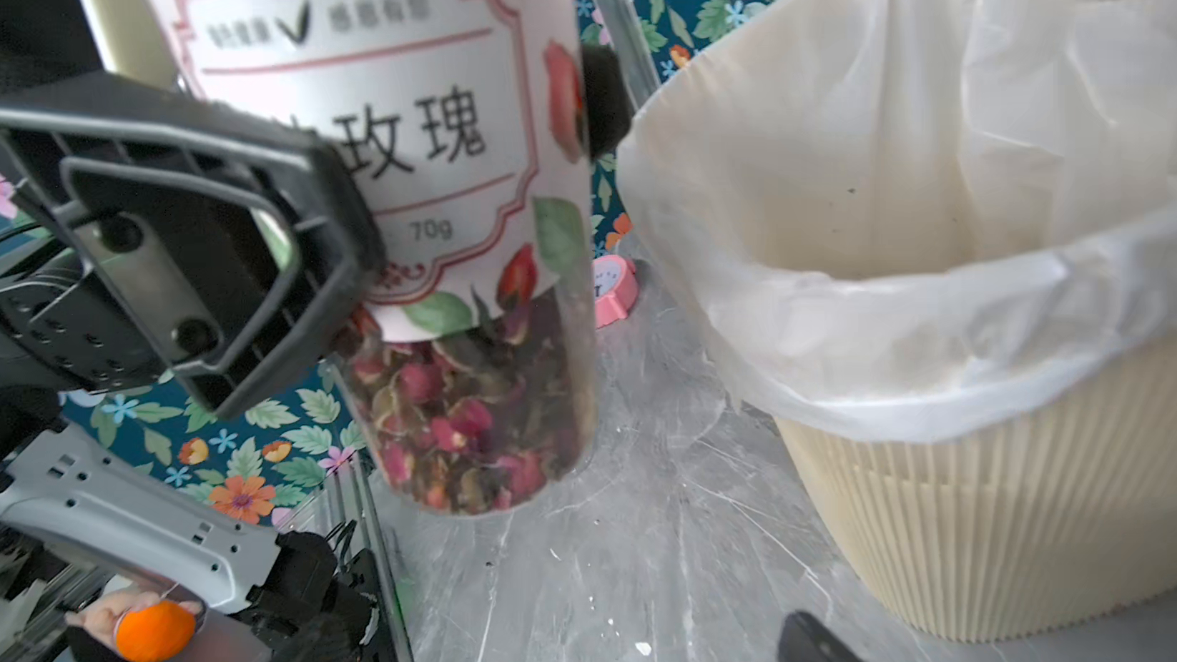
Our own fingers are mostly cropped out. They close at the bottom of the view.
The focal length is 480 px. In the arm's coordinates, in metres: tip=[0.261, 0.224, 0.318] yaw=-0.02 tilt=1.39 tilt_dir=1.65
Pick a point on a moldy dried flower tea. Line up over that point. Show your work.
Moldy dried flower tea: at (463, 425)
Going straight down, the gripper lands: below the picture
Gap right in the picture ≈ -0.004 m
Gap up in the picture ≈ 0.028 m
Picture right, in the arm's axes = (cos(yaw), sin(yaw)) = (cos(-0.02), sin(-0.02)) = (1.000, -0.020)
Picture up, in the arm's axes = (-sin(yaw), cos(yaw)) = (0.020, 1.000)
Move = gap right · picture right + gap up · picture up = -0.004 · (1.000, -0.020) + 0.028 · (0.020, 1.000) = (-0.003, 0.028) m
Goal = tip + move = (0.261, 0.224) + (-0.003, 0.028) = (0.258, 0.252) m
Length of the move = √((-0.003)² + 0.028²) = 0.028 m
Lined up to begin with (within 0.02 m)? 0.028 ≥ 0.02, so no
